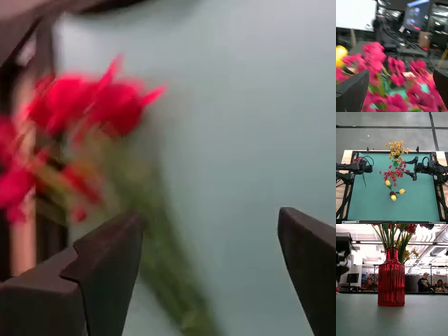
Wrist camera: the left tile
end effector aim correction toward the blossoms at (x=63, y=118): 8.8 cm left / 2.2 cm up
gripper advance to level with the blossoms at (x=63, y=118): 9.2 cm
